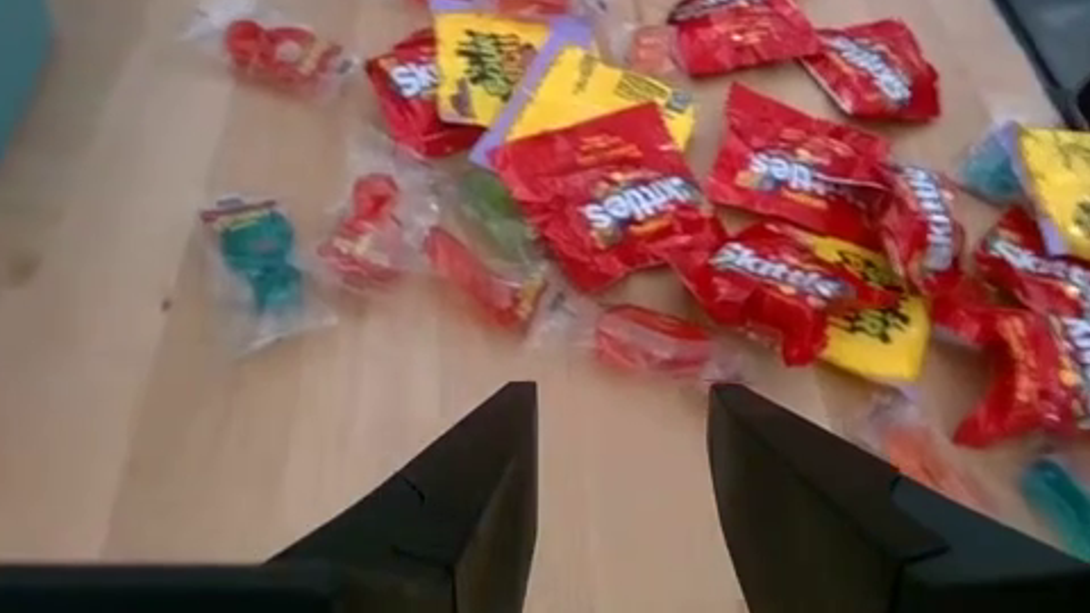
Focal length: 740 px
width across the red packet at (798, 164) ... 7 centimetres.
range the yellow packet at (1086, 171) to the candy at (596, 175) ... 23 centimetres.
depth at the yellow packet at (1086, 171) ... 34 centimetres.
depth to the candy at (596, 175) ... 29 centimetres.
